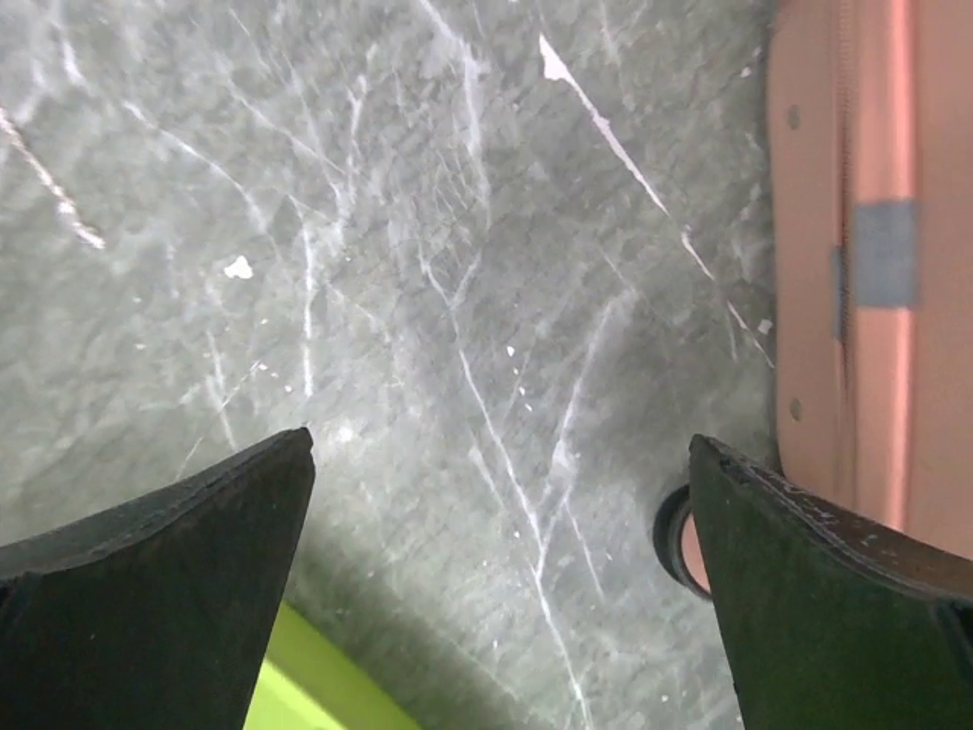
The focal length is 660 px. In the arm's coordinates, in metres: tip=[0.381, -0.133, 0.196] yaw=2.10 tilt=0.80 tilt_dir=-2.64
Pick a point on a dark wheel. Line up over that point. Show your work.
Dark wheel: at (675, 508)
Spot straight below the gripper: (502, 370)
Offset right in the picture ≈ 0.087 m
Offset up in the picture ≈ -0.068 m
Picture right, in the arm's axes = (cos(yaw), sin(yaw)) = (cos(2.10), sin(2.10)) = (-0.505, 0.863)
Picture up, in the arm's axes = (-sin(yaw), cos(yaw)) = (-0.863, -0.505)
Move = offset right × picture right + offset up × picture up = 0.087 × (-0.505, 0.863) + (-0.068) × (-0.863, -0.505) = (0.015, 0.109) m
New position = tip + move = (0.381, -0.133) + (0.015, 0.109) = (0.396, -0.024) m
Length of the move = √(0.015² + 0.109²) = 0.110 m
Lined up to begin with (within 0.02 m)? 0.110 ≥ 0.02, so no
